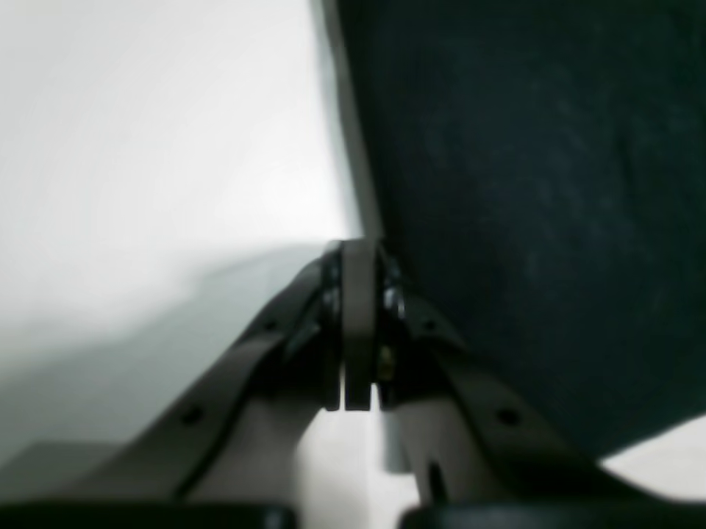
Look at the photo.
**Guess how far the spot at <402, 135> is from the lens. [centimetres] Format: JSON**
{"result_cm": 13.4}

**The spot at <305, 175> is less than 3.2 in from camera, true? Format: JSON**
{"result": false}

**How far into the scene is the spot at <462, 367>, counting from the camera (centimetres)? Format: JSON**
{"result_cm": 7.4}

